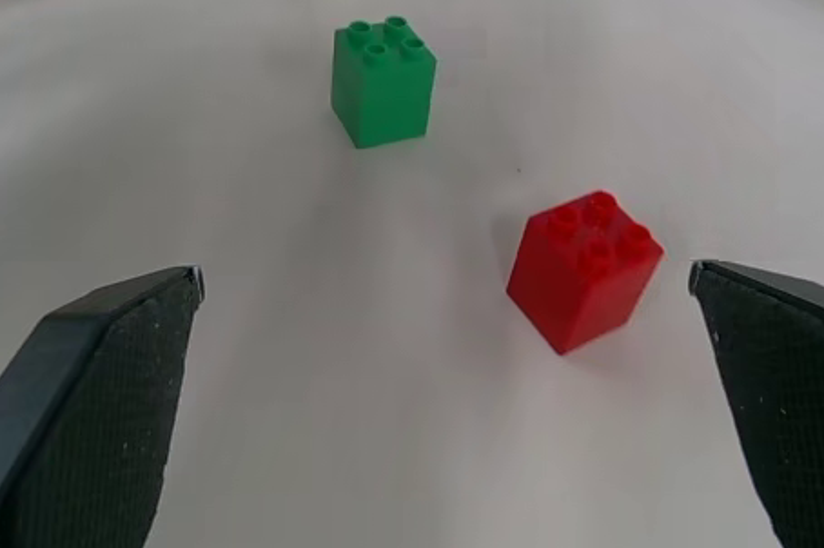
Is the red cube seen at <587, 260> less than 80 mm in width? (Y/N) Y
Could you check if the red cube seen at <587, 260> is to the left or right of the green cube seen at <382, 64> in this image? right
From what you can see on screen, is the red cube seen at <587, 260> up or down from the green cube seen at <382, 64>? down
